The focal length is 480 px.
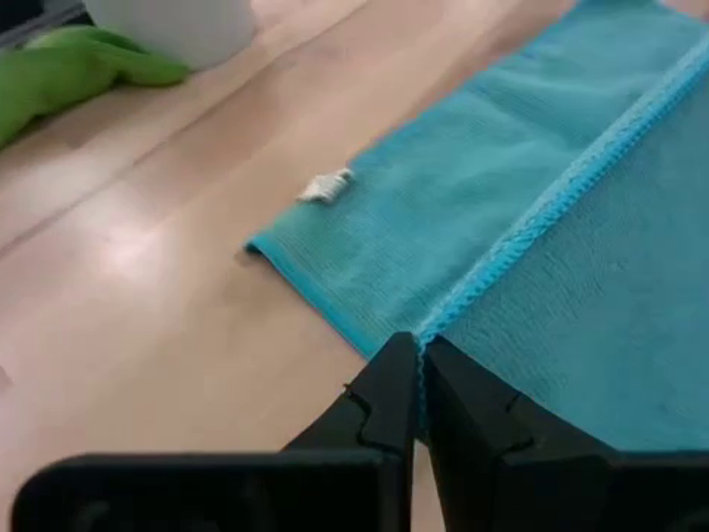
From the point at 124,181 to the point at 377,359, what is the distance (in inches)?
8.45

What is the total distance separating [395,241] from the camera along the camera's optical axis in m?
0.210

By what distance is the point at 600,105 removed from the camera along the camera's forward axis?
0.240 m

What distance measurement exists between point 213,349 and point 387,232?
8.8 centimetres

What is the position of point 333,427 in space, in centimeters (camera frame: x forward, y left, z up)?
(6.4, 0.3, -2.2)

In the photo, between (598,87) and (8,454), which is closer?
(8,454)

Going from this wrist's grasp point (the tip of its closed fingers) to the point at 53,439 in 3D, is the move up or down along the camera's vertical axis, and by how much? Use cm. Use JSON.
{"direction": "down", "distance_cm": 4.4}

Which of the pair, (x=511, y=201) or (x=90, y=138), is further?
(x=90, y=138)

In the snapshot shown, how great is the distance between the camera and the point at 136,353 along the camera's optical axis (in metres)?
0.194

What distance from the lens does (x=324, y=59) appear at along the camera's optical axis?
29.6cm

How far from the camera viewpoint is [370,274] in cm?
20.2

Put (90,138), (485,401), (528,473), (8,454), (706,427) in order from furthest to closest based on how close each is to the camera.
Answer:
1. (90,138)
2. (8,454)
3. (706,427)
4. (485,401)
5. (528,473)

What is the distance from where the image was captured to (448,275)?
0.196 meters

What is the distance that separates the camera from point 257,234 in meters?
0.221

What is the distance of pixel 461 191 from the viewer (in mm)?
222

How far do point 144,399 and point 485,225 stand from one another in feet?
0.508

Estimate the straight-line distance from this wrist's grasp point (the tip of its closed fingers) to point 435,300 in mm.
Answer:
84

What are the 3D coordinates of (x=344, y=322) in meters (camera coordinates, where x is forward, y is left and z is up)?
(0.190, 0.004, -0.023)

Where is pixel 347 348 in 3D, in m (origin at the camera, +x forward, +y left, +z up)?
(0.184, 0.002, -0.032)

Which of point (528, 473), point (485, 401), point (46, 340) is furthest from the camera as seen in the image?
point (46, 340)

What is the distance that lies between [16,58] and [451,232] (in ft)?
0.828

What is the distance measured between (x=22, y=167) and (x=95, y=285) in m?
0.107

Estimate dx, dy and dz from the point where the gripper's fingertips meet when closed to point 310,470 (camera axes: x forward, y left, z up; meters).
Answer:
(-0.074, 0.018, 0.005)

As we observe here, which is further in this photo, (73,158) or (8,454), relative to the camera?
(73,158)

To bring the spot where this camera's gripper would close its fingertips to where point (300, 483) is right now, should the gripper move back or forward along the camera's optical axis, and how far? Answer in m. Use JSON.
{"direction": "back", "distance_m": 0.074}

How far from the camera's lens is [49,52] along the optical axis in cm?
26.9

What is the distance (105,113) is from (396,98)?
0.570ft
